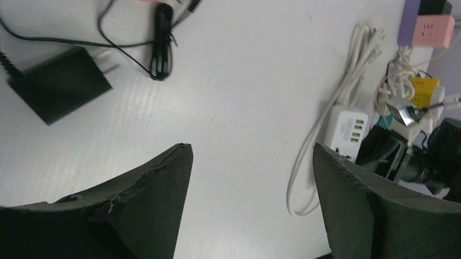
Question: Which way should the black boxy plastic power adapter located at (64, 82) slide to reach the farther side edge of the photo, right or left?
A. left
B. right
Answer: B.

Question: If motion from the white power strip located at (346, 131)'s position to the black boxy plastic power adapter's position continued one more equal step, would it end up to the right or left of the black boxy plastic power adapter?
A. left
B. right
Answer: A.

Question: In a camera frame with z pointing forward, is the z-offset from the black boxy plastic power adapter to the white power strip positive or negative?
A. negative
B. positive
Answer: B.

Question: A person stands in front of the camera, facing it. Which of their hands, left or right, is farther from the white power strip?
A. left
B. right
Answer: B.

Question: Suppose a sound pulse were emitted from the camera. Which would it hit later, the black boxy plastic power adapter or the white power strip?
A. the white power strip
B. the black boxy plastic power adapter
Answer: A.

